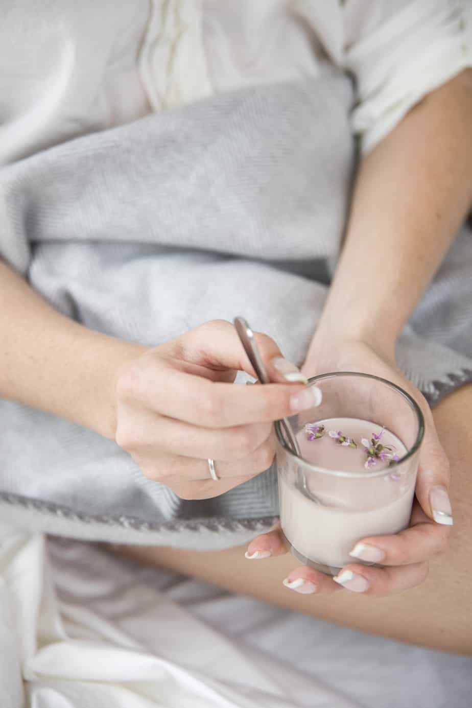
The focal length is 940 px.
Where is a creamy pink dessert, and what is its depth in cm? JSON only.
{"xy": [344, 497], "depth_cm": 46.3}
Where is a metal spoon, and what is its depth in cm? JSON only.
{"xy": [262, 374], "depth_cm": 45.5}
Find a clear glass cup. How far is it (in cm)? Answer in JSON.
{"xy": [346, 491], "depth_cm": 45.8}
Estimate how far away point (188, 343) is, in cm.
49.0
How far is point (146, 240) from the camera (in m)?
0.658
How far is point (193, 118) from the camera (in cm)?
64.7
